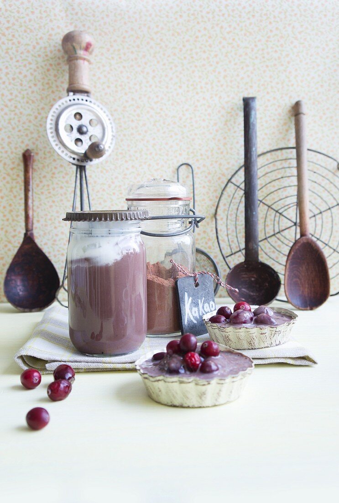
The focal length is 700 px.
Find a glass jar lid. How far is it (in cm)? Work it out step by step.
Pixel: (106, 216)
Opposite edges: (62, 219), (148, 215)
Size in pixels = sqrt((148 - 62)**2 + (219 - 215)**2) = 86 px
Actual size ~ 7.7 cm
Distance from the camera = focal length * actual size / size in pixels = 700 * 7.7 / 86 = 62.7 cm
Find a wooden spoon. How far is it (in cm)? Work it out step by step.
Pixel: (304, 247)
Opposite edges: (298, 101), (309, 309)
Size in pixels = sqrt((309 - 298)**2 + (309 - 101)**2) = 208 px
Actual size ~ 26.5 cm
Distance from the camera = focal length * actual size / size in pixels = 700 * 26.5 / 208 = 89.2 cm
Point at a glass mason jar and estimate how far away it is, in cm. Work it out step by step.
Pixel: (164, 248)
Opposite edges: (162, 179), (166, 334)
Size in pixels = sqrt((166 - 162)**2 + (334 - 179)**2) = 155 px
Actual size ~ 16.2 cm
Distance from the camera = focal length * actual size / size in pixels = 700 * 16.2 / 155 = 73.2 cm
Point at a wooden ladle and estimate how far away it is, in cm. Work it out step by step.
Pixel: (252, 270)
Opposite edges: (248, 97), (256, 304)
Size in pixels = sqrt((256 - 248)**2 + (304 - 97)**2) = 207 px
Actual size ~ 26.7 cm
Distance from the camera = focal length * actual size / size in pixels = 700 * 26.7 / 207 = 90.3 cm
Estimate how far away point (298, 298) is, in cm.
88.1
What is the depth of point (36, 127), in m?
0.92
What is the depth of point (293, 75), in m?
0.95
